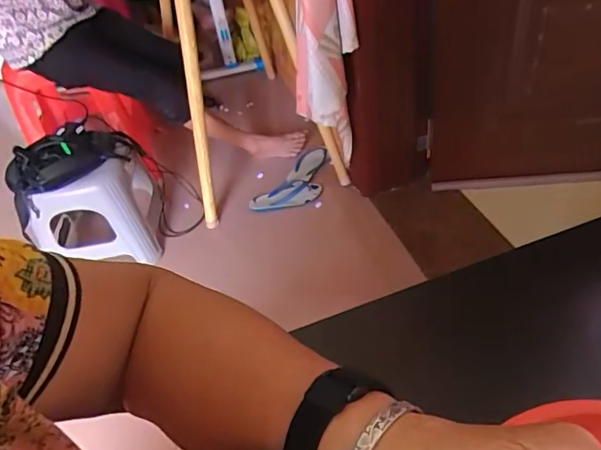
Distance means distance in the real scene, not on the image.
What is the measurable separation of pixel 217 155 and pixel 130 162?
43.0cm

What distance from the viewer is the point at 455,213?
1554 millimetres

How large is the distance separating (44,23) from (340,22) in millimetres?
826

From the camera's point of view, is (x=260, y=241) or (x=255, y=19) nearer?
(x=260, y=241)

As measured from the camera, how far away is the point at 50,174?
1.347 meters

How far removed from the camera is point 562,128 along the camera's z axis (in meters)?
1.427

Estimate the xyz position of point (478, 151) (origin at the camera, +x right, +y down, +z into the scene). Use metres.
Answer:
(0.619, -0.257, 1.614)

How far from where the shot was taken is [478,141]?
5.220ft

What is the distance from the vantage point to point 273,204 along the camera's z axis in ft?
5.449

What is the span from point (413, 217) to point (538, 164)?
451 mm

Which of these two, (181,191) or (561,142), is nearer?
(561,142)

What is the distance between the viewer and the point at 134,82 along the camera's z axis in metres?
1.575

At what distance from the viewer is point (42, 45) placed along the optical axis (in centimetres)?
138.7

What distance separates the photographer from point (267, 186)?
1799mm

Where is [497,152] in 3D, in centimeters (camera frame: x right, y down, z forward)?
(67.7, -24.8, 158.2)

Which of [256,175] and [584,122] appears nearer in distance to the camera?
[584,122]

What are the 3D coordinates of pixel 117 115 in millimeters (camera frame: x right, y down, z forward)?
(-590, -364, 1652)

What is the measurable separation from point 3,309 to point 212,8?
2171 millimetres

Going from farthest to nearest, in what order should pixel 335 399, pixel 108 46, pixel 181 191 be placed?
pixel 181 191
pixel 108 46
pixel 335 399

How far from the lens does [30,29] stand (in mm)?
1351

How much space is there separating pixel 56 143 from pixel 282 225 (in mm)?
743

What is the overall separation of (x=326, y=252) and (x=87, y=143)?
0.813 m

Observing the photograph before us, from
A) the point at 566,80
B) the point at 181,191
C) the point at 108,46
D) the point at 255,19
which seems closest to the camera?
the point at 566,80
